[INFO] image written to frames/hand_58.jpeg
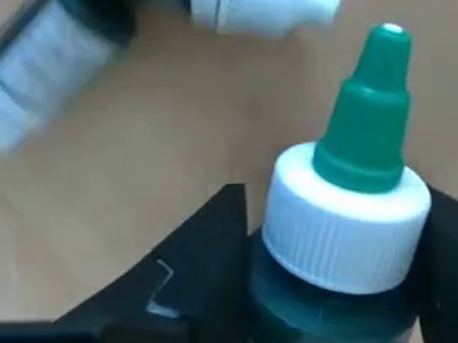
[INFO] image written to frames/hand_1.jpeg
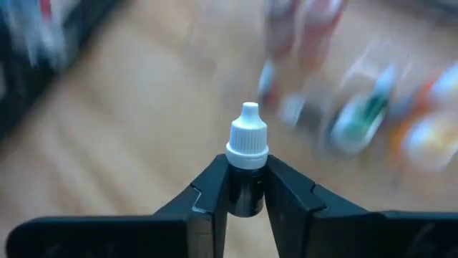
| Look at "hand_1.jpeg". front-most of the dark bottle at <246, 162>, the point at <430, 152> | The dark bottle at <246, 162> |
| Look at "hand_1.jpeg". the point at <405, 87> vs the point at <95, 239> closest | The point at <95, 239> |
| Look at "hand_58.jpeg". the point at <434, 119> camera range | 10.8 cm |
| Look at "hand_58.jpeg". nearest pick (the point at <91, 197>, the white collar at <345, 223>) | The white collar at <345, 223> |
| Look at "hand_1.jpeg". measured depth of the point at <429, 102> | 24.9 cm |
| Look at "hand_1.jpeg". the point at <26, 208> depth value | 33.3 cm |
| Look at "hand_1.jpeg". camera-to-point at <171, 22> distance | 34.0 cm |
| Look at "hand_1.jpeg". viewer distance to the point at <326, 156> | 26.1 cm |
